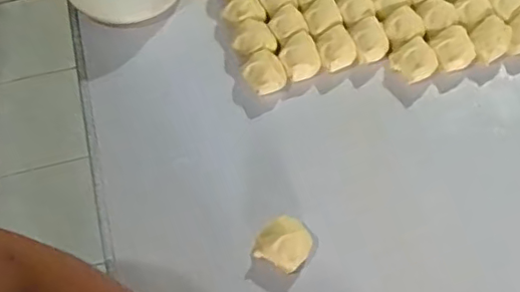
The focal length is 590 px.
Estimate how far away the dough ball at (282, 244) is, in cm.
60.3
